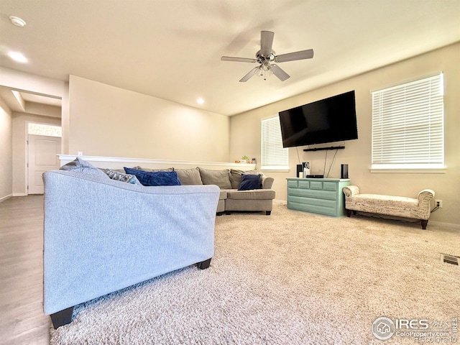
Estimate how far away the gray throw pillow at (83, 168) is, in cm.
128.5
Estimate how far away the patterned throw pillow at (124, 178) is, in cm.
136.1
